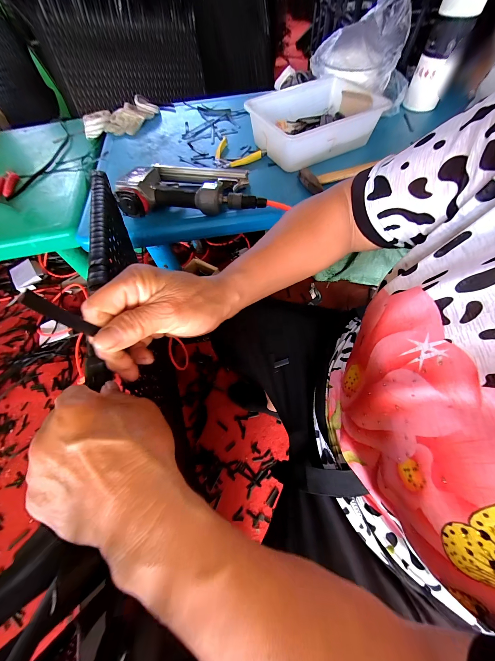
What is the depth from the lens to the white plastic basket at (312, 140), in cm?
55.3
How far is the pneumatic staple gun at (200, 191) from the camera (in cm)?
47.7
